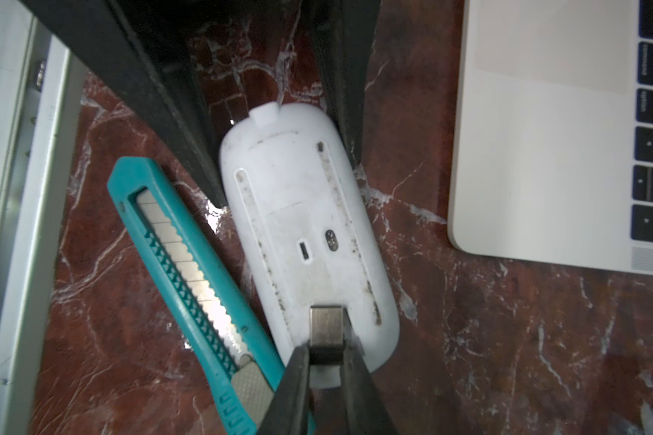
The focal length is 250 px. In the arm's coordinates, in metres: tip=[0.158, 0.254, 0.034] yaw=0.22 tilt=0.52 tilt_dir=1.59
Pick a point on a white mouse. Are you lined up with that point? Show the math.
White mouse: pixel (300, 215)
Where the gripper would land: (320, 330)
Error right in the picture ≈ -0.011 m
Error up in the picture ≈ 0.051 m
Picture right, in the arm's axes = (cos(yaw), sin(yaw)) = (cos(0.22), sin(0.22)) = (0.976, 0.218)
Picture up, in the arm's axes = (-sin(yaw), cos(yaw)) = (-0.218, 0.976)
Move = error right * picture right + error up * picture up = -0.011 * (0.976, 0.218) + 0.051 * (-0.218, 0.976) = (-0.022, 0.047) m
Goal = tip + move = (0.158, 0.254) + (-0.022, 0.047) = (0.136, 0.301) m
Distance to move = sqrt((-0.022)^2 + 0.047^2) = 0.052 m
Lined up (within 0.02 m)? 0.052 >= 0.02, so no
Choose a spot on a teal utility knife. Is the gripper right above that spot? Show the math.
Teal utility knife: pixel (216, 320)
Where the gripper would land: (320, 330)
Error right in the picture ≈ -0.047 m
Error up in the picture ≈ 0.008 m
Picture right, in the arm's axes = (cos(yaw), sin(yaw)) = (cos(0.22), sin(0.22)) = (0.976, 0.218)
Picture up, in the arm's axes = (-sin(yaw), cos(yaw)) = (-0.218, 0.976)
Move = error right * picture right + error up * picture up = -0.047 * (0.976, 0.218) + 0.008 * (-0.218, 0.976) = (-0.048, -0.002) m
Goal = tip + move = (0.158, 0.254) + (-0.048, -0.002) = (0.110, 0.252) m
Distance to move = sqrt((-0.048)^2 + (-0.002)^2) = 0.048 m
Lined up (within 0.02 m)? 0.048 >= 0.02, so no
